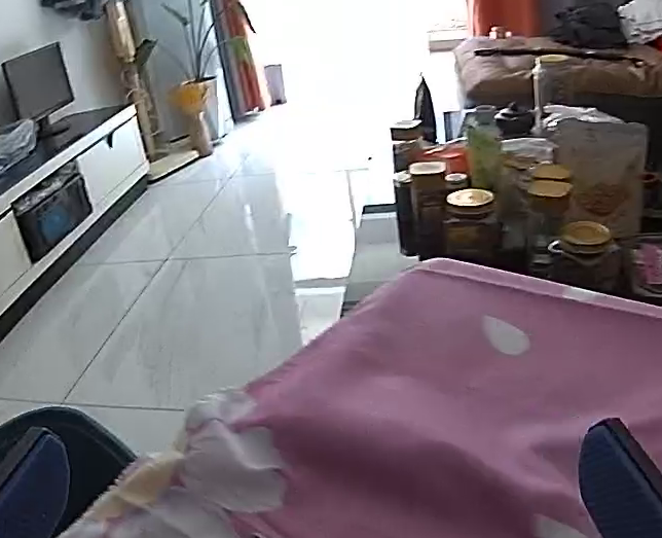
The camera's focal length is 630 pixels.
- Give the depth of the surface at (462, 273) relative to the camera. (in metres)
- 0.43 m from the camera.
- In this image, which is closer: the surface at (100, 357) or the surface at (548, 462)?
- Looks like the surface at (548, 462).
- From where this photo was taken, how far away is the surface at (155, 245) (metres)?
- The surface at (155, 245) sits about 2.37 m away.
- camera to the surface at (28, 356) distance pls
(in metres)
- Around 1.76 m.
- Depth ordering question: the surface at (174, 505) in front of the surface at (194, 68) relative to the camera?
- yes
